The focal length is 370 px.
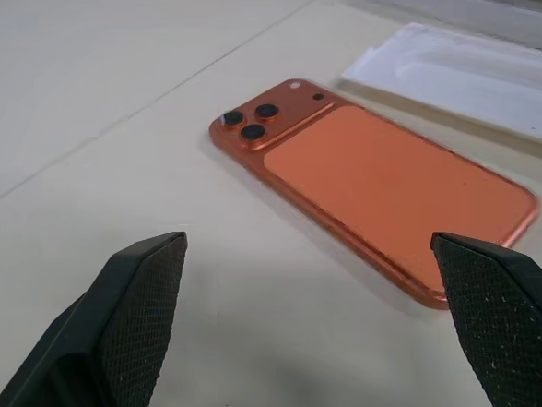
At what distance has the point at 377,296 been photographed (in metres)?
0.139

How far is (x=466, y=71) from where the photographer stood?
238 mm

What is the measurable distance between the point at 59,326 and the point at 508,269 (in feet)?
0.275

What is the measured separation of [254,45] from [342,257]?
212mm

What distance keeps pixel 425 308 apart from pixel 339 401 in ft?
0.159

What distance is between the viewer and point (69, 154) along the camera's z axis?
22.6 centimetres

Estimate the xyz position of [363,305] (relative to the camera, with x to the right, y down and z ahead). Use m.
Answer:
(0.036, 0.039, 0.137)

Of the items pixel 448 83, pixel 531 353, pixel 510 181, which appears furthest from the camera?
pixel 448 83

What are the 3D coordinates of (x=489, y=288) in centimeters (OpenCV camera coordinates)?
(4.6, 1.8, 7.4)

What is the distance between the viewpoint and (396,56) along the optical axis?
25.9 cm

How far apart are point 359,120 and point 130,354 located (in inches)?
6.89

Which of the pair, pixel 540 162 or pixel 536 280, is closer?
pixel 536 280

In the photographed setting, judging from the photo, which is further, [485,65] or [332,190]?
[485,65]

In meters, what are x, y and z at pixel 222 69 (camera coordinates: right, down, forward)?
(-0.036, -0.101, 0.276)

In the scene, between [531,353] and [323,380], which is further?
[323,380]

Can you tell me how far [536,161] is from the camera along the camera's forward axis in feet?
0.586

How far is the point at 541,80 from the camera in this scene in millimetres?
223

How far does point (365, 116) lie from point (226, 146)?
0.080m

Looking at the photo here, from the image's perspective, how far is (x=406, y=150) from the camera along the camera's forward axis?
184 mm

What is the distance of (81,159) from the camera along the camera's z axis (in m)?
0.222

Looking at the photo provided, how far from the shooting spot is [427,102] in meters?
0.218

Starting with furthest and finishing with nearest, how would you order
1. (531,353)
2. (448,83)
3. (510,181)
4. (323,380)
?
(448,83) > (510,181) > (323,380) > (531,353)

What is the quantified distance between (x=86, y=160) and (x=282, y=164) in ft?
0.403
